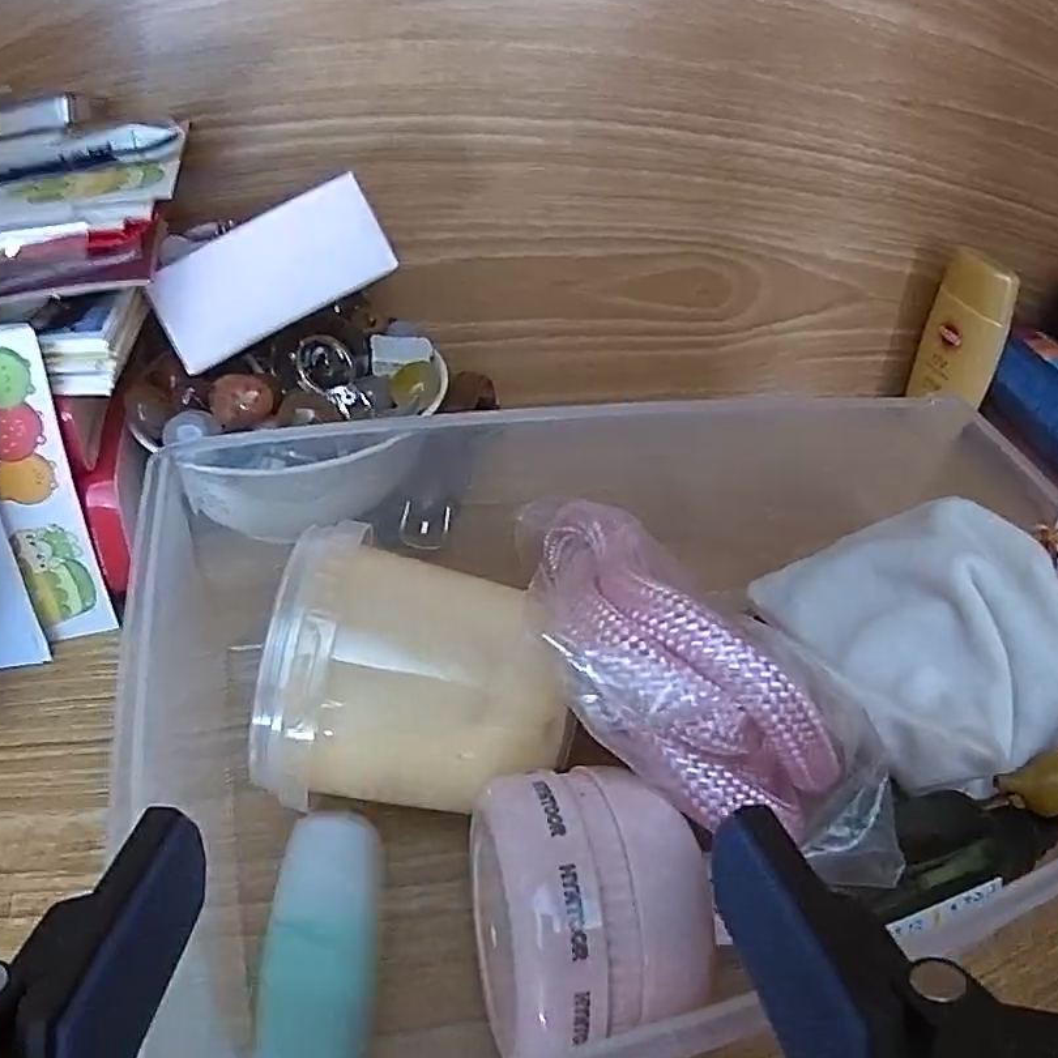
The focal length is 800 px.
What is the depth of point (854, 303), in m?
0.34
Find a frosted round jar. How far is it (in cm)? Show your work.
Position in the image: (406, 679)
Endpoints: (407, 805), (411, 558)
Span in pixels = √((411 - 407)² + (805 - 558)²) = 247 px
Real span ≈ 5.4 cm
Depth = focal length × real span / span in pixels = 800 × 5.4 / 247 = 17.5 cm
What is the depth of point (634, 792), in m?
0.14
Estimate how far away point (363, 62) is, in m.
0.24
